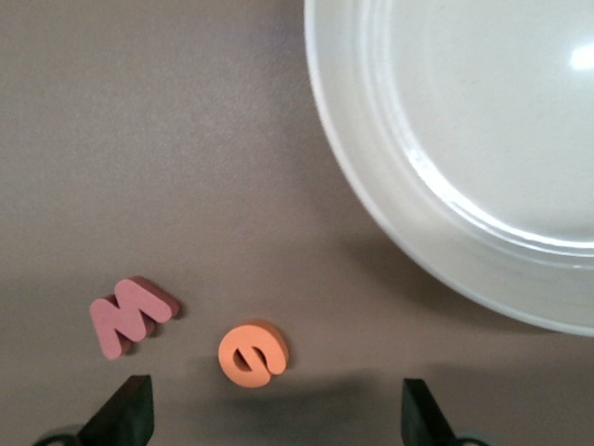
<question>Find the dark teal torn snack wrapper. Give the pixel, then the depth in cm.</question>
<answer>not in view</answer>
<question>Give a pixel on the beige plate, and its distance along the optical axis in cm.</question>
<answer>(342, 155), 13.4 centimetres</answer>
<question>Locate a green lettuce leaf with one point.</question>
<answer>not found</answer>
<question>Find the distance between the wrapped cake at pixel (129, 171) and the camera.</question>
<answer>not in frame</answer>
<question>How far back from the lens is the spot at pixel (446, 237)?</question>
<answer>14.4 centimetres</answer>
